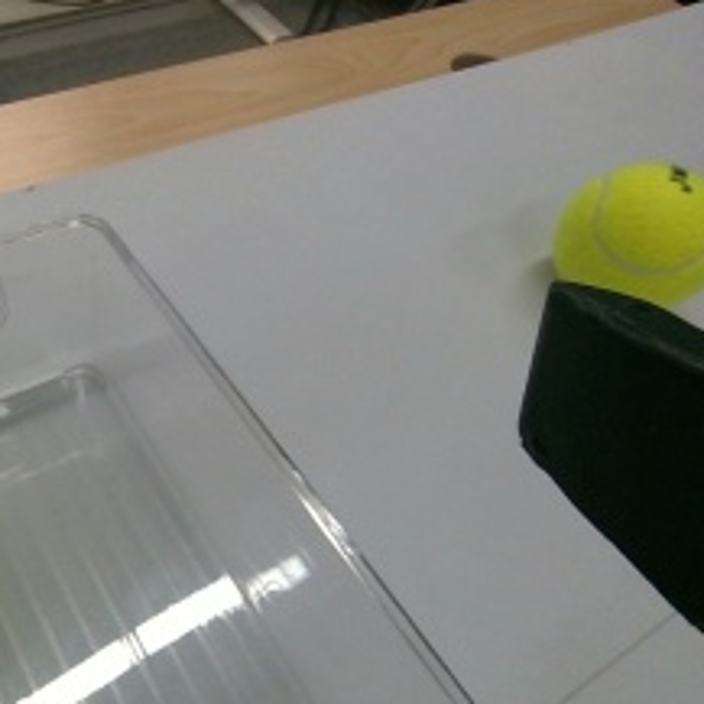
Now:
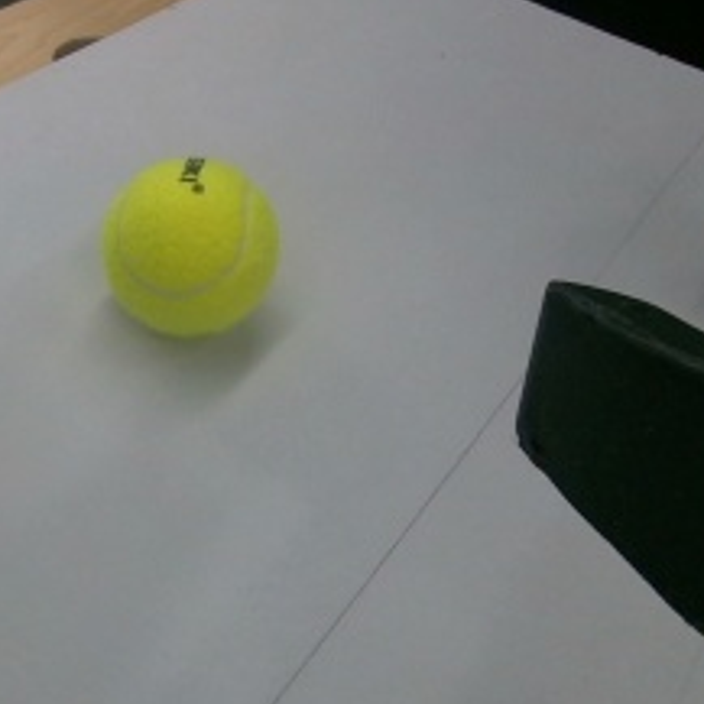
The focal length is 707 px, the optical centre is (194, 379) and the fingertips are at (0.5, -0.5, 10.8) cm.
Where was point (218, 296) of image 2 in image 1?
[675, 280]
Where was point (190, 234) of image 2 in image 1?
[673, 223]
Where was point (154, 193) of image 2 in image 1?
[644, 184]
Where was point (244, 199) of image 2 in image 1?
out of view
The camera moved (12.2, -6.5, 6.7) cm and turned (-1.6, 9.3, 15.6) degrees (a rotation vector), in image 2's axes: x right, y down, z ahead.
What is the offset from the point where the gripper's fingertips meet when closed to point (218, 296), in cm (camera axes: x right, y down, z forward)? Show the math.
Match in image 1: (675, 280)
Lens distortion: small
Corrected for the turn = (675, 280) rotated by (1.6, -9.3, -15.6) degrees = (484, 168)
Parallax in x = 484 − 218 = 266 px
Pixels from centre = 484 − 194 = 290 px
Depth = (focal length × move right − pixels from centre × move ahead) ÷ parallax = (707 × 12.2 − 290 × 6.7) ÷ 266 = (8625.4 − 1943) ÷ 266 = 6682.4 ÷ 266 = 25.1 cm
Right of the camera = (x − centre x) × depth ÷ focal length = (218 − 194) × 25.1 ÷ 707 = 0.9 cm
Down from the camera = (y − centre y) × depth ÷ focal length = (296 − 379) × 25.1 ÷ 707 = -2.9 cm
From the fingertips = (right, down, depth) − fingertips = (0.9, -2.9, 25.1) − (0.5, -0.5, 10.8) = (0.4, -2.4, 14.3) cm
Is that point where the fingertips would close? no
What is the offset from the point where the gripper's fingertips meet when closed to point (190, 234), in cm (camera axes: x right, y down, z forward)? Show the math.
Match in image 1: (673, 223)
Lens distortion: small
Corrected for the turn = (673, 223) rotated by (1.6, -9.3, -15.6) degrees = (470, 117)
Parallax in x = 470 − 190 = 280 px
Pixels from centre = 470 − 194 = 276 px
Depth = (focal length × move right − pixels from centre × move ahead) ÷ parallax = (707 × 12.2 − 276 × 6.7) ÷ 280 = (8625.4 − 1849.2) ÷ 280 = 6776.2 ÷ 280 = 24.2 cm
Right of the camera = (x − centre x) × depth ÷ focal length = (190 − 194) × 24.2 ÷ 707 = -0.1 cm
Down from the camera = (y − centre y) × depth ÷ focal length = (234 − 379) × 24.2 ÷ 707 = -5.0 cm
From the fingertips = (right, down, depth) − fingertips = (-0.1, -5.0, 24.2) − (0.5, -0.5, 10.8) = (-0.6, -4.5, 13.4) cm
Is that point where the fingertips would close? no
